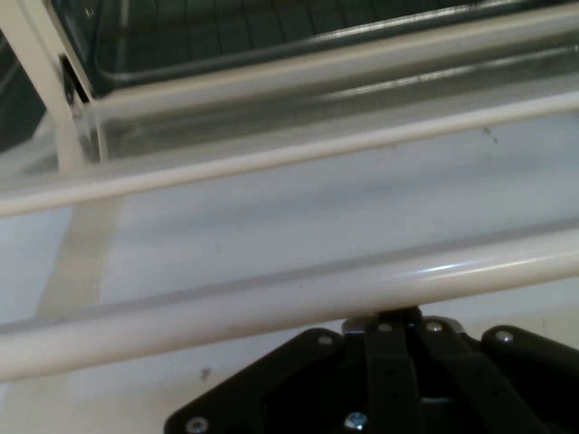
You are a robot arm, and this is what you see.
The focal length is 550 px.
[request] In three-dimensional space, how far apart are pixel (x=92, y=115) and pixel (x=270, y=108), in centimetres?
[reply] About 12.6 cm.
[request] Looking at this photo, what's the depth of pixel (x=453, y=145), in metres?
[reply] About 0.391 m.
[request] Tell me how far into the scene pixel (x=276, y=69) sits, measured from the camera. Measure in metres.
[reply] About 0.391 m.
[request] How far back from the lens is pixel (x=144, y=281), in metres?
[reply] About 0.349 m.
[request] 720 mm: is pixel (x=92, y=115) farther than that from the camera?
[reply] No.
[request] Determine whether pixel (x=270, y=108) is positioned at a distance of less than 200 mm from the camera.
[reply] No.
